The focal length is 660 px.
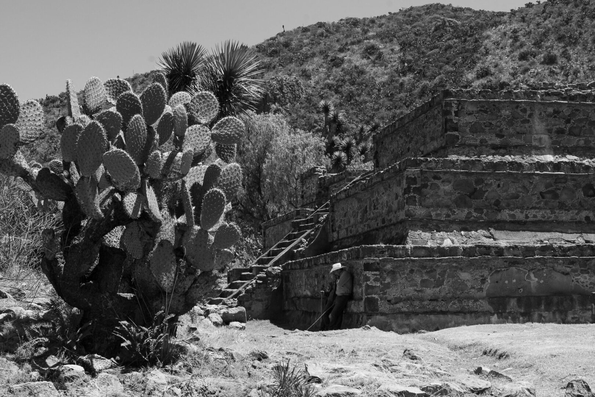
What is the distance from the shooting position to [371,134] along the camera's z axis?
3947 cm

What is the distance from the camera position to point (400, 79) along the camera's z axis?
165 feet

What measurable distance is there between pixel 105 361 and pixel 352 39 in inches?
2311

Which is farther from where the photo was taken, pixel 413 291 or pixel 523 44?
pixel 523 44

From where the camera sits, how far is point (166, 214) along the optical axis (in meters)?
6.87

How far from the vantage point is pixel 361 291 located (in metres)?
9.77

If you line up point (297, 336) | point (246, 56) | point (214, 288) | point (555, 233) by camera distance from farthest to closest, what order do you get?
point (246, 56) → point (555, 233) → point (297, 336) → point (214, 288)

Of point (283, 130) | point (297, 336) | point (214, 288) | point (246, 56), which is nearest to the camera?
point (214, 288)

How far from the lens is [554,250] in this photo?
10.1 m

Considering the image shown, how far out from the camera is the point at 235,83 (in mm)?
21953

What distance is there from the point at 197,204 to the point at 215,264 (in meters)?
0.73

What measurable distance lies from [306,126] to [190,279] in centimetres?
3933

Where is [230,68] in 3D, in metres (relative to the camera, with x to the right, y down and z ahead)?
(-2.22, -4.32, 21.95)

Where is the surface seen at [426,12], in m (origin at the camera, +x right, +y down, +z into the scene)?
(12.99, -18.62, 66.00)

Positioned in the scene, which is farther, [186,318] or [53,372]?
[186,318]

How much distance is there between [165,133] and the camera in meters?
7.02

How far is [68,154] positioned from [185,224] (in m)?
1.34

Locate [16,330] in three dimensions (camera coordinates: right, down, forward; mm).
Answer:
(-2766, 1295, 6473)

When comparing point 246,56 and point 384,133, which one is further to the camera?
point 246,56

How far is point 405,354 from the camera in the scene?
7.02 m

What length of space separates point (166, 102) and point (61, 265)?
227cm

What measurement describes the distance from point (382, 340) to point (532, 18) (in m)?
46.6

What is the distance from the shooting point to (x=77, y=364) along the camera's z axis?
5969mm
